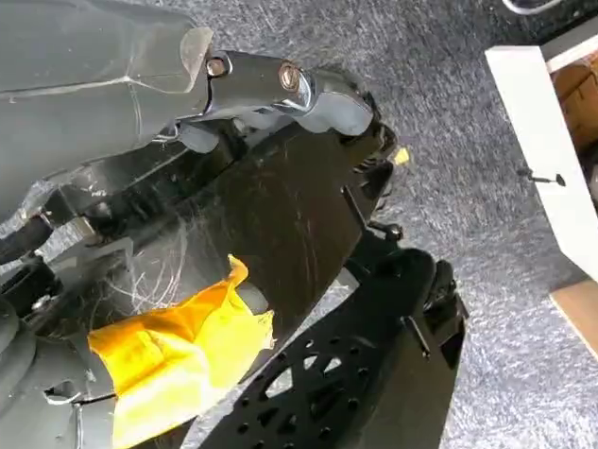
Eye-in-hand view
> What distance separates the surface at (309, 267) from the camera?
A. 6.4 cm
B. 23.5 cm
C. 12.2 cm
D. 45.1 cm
B
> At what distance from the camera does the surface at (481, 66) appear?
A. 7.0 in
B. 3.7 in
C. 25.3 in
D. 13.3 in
C
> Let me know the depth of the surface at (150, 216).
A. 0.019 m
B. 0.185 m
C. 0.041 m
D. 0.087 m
B
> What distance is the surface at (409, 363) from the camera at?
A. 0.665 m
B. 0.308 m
B
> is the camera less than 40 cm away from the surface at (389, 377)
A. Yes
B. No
A
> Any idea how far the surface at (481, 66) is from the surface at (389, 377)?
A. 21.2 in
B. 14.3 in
A
